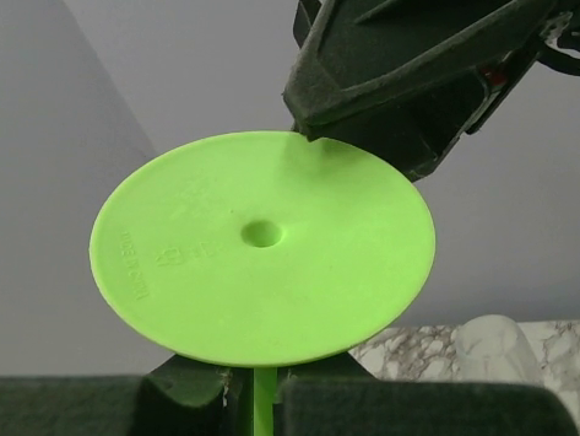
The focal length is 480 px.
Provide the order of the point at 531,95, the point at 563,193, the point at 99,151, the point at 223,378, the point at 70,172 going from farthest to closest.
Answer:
the point at 99,151, the point at 70,172, the point at 563,193, the point at 531,95, the point at 223,378

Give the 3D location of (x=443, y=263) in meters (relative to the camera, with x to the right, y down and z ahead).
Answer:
(0.232, 0.069, 0.721)

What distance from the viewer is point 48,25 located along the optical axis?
721 mm

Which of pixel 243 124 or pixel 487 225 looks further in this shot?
pixel 243 124

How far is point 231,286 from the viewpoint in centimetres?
9.7

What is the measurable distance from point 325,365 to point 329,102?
68mm

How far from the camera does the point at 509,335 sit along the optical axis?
426mm

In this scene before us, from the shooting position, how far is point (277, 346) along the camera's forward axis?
86 millimetres

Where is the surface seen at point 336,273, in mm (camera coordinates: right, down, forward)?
(10, 12, 100)

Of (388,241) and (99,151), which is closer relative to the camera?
(388,241)

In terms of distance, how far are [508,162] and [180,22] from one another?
47.9cm

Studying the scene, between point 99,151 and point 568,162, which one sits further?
point 99,151

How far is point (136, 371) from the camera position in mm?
743

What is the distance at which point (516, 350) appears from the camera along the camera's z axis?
16.65 inches

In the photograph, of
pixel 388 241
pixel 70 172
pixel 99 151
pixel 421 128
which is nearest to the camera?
pixel 388 241

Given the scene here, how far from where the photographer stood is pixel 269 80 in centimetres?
67.3

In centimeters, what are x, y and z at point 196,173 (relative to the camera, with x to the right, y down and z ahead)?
(-2.3, -1.1, 12.2)

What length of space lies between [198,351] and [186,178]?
1.95 inches

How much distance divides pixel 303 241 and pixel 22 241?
63.8cm

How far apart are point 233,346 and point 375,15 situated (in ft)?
0.331

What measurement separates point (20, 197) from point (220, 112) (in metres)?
0.302

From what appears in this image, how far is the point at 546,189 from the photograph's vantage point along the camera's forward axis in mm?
596

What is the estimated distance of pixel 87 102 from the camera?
75.4cm
